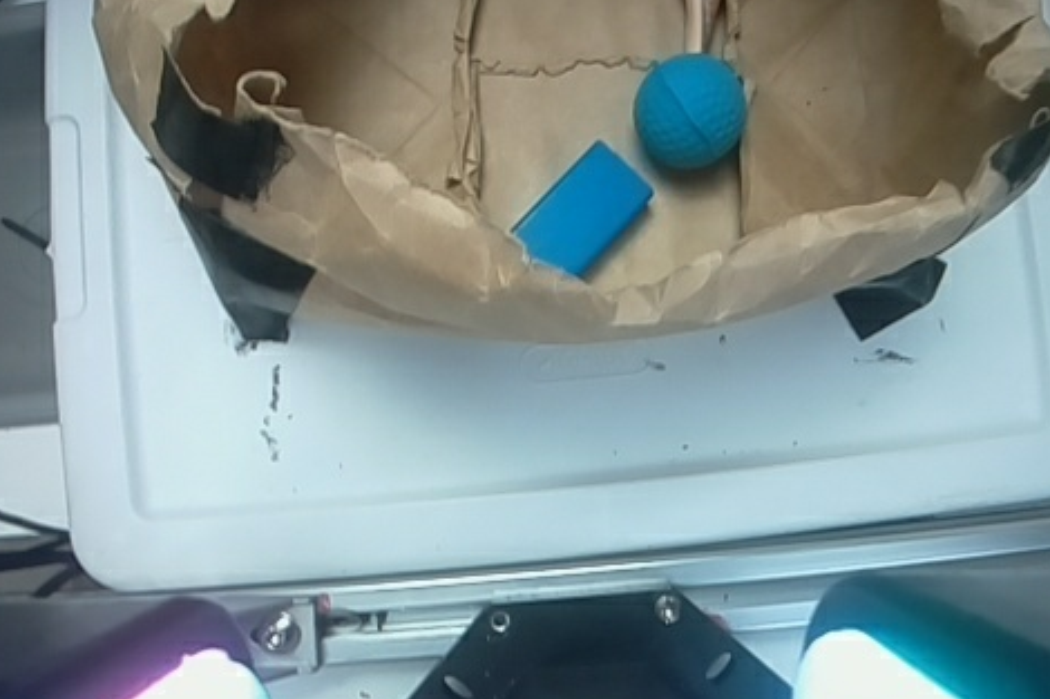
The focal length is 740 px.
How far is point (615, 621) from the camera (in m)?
0.26
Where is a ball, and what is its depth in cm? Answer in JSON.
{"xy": [691, 110], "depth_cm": 25.0}
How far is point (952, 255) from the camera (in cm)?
28.1
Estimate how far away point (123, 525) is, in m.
0.28
